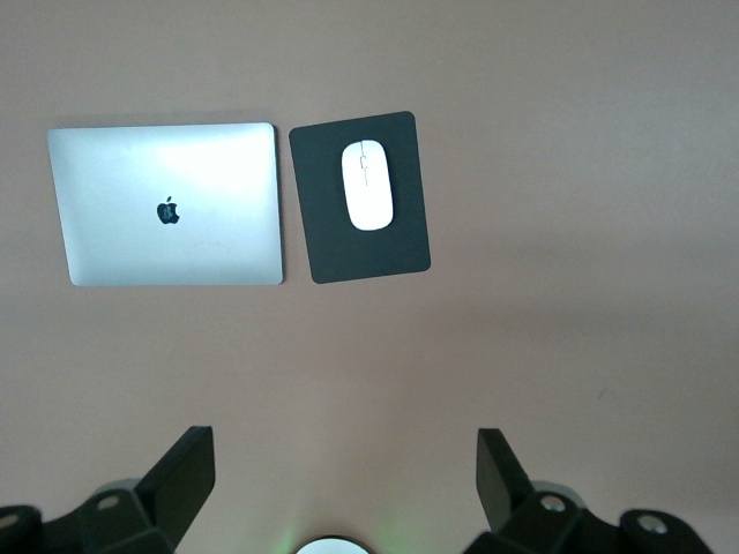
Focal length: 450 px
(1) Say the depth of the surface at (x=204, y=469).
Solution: 14.4 cm.
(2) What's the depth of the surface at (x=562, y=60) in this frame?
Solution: 54.8 cm.
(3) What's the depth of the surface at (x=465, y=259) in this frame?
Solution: 60.2 cm.
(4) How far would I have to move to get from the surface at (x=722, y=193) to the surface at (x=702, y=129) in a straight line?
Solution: 8.6 cm.
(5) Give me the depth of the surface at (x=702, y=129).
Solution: 55.8 cm.
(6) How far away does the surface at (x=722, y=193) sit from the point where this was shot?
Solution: 57.3 cm.
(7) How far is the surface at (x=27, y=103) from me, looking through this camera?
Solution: 58.1 cm.
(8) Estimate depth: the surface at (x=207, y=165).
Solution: 58.4 cm.
